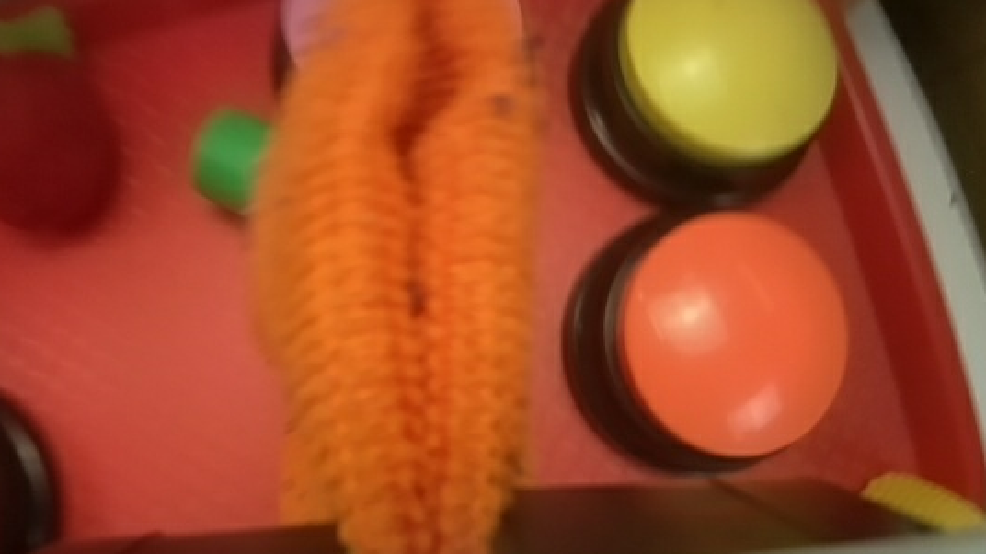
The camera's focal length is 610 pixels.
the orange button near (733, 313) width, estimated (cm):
7.1
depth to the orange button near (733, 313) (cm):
17.3
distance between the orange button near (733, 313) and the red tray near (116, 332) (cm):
19.1
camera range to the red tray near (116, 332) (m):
0.194
